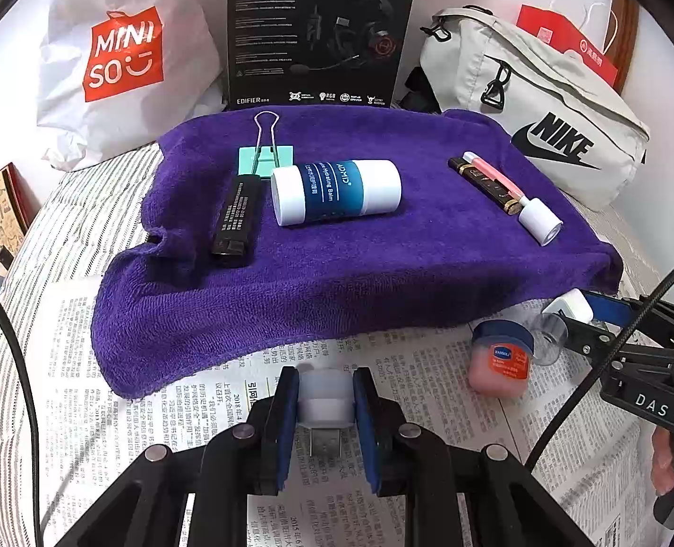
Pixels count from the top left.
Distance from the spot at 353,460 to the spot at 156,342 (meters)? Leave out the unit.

0.096

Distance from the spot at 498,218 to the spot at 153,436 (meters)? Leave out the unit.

0.278

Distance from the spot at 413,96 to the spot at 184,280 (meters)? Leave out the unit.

0.413

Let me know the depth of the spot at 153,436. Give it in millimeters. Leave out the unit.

96

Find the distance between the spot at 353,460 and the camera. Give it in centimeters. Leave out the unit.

10.3

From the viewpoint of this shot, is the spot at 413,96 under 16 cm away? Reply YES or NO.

NO

